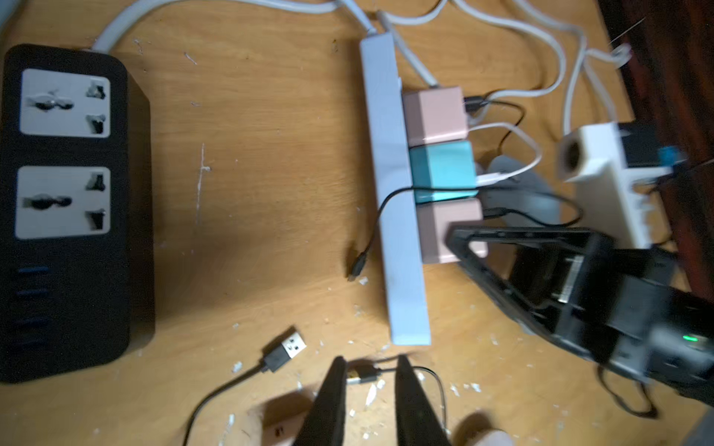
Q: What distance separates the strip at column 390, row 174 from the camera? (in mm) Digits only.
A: 182
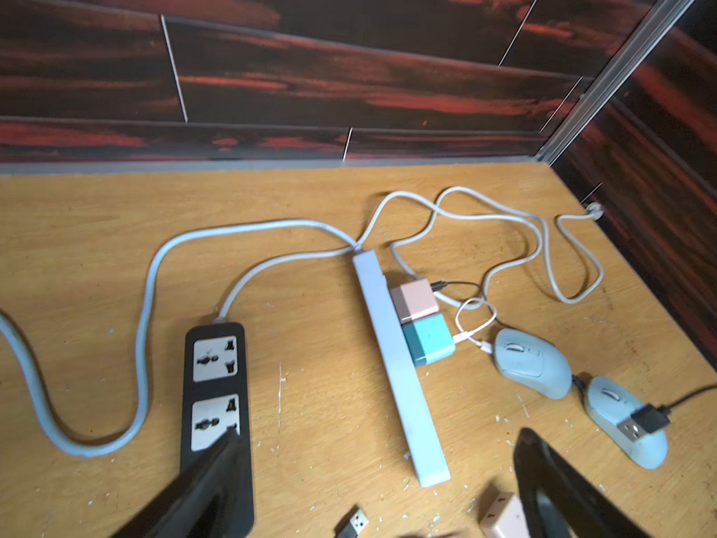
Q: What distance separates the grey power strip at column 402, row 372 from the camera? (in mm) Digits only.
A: 285
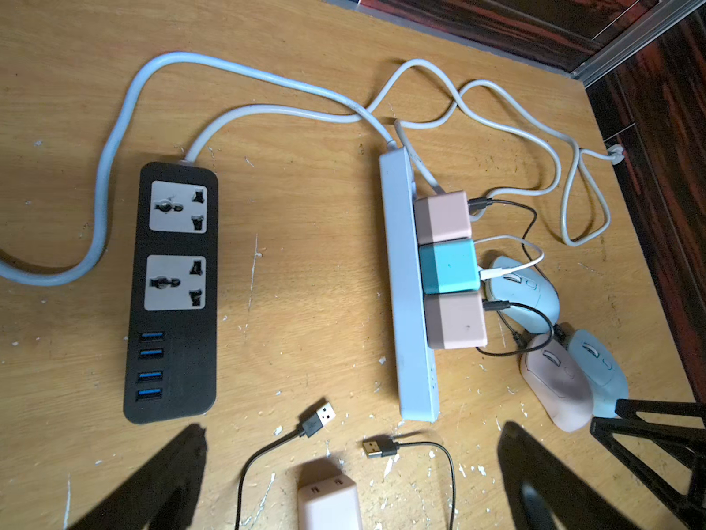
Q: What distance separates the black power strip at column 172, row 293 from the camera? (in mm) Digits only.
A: 182
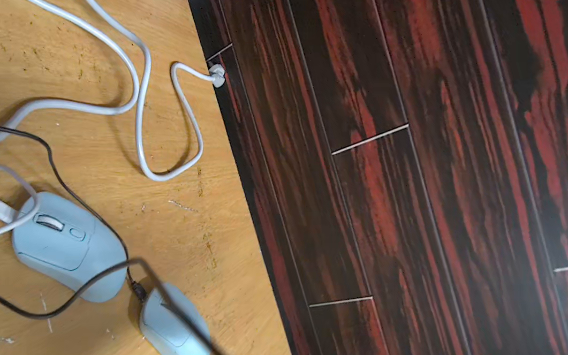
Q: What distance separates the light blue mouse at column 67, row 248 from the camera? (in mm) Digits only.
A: 246
